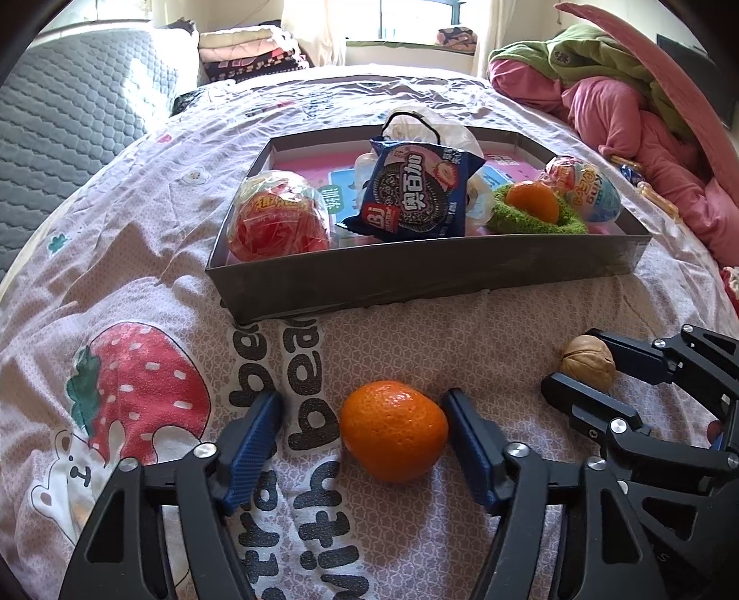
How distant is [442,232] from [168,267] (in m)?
0.192

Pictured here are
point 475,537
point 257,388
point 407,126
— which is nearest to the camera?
point 475,537

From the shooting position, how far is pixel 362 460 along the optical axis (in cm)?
8.3

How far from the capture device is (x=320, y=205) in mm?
144

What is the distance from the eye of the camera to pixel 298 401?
11.2 cm

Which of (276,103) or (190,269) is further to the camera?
(276,103)

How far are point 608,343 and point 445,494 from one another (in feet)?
0.365

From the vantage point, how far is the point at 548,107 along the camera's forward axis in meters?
0.632

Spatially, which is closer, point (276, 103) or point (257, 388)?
point (257, 388)

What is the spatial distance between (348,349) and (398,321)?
0.028 m

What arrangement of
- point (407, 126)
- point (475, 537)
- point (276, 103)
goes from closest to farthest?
1. point (475, 537)
2. point (407, 126)
3. point (276, 103)

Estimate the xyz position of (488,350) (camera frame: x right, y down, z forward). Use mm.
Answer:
(56, 23, 125)

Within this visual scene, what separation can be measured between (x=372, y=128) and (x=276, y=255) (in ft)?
0.757

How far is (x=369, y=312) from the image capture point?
0.138 meters

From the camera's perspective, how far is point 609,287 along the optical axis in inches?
5.96

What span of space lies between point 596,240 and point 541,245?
4.9 cm

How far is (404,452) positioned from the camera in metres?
0.078

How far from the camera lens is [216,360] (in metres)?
0.116

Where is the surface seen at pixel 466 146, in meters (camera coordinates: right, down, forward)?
(0.065, -0.103, 0.166)

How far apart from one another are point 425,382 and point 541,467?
0.063 meters

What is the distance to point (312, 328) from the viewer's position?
0.425 feet

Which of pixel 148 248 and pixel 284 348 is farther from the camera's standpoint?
pixel 148 248

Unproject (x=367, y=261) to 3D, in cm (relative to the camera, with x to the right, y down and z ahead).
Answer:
(-0.1, -1.7, 12.4)
